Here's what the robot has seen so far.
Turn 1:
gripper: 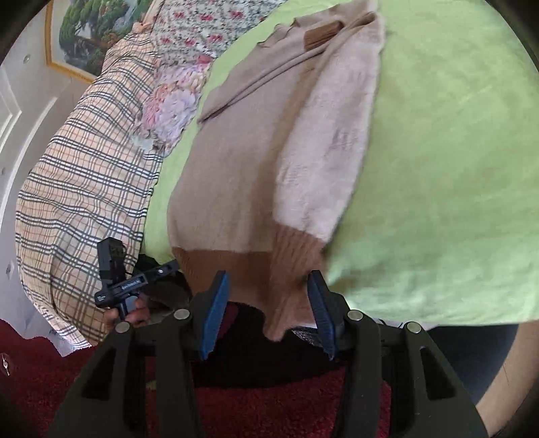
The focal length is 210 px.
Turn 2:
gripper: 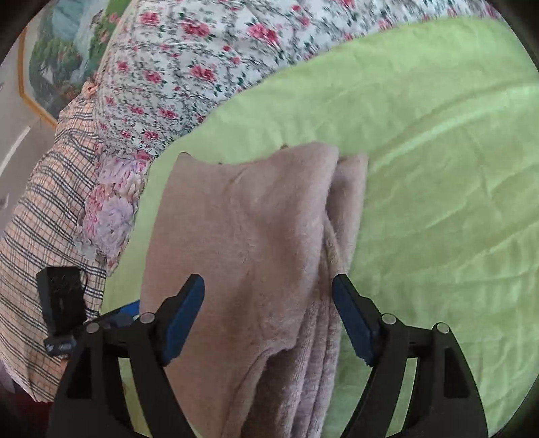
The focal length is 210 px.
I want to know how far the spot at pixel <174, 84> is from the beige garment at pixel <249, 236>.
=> 392 mm
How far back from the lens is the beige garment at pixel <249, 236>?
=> 168 mm
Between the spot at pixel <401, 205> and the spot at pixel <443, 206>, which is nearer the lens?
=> the spot at pixel <443, 206>
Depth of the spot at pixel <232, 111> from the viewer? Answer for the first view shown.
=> 361 mm
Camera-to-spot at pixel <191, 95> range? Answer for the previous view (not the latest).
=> 651 mm
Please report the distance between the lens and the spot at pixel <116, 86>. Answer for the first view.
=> 521 mm
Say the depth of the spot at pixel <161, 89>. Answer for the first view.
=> 621 mm
